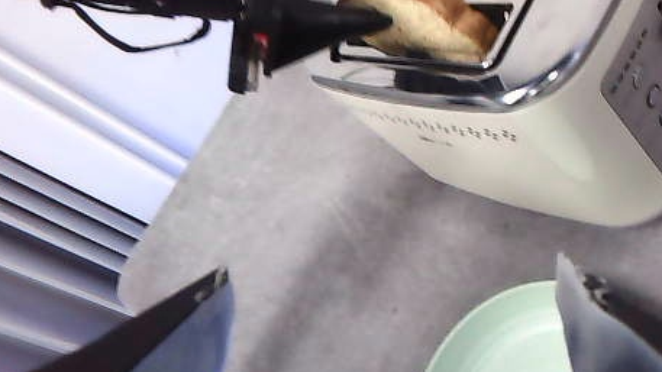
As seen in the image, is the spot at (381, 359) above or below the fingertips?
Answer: In the image, the spot at (381, 359) is below the fingertips.
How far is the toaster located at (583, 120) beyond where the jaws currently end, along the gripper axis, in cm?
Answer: That'd be 22.5 centimeters.
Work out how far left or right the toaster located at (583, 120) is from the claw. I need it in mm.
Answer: 101 millimeters to the right, roughly.
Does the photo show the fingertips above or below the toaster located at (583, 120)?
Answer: The fingertips appear below the toaster located at (583, 120) in the photo.
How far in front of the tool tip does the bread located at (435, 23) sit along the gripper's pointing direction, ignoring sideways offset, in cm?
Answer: About 26.7 centimeters, forward only.
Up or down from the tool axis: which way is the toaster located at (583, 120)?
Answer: Shift down.
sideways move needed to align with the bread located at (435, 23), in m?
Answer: My estimate is 0.021 meters to the right.
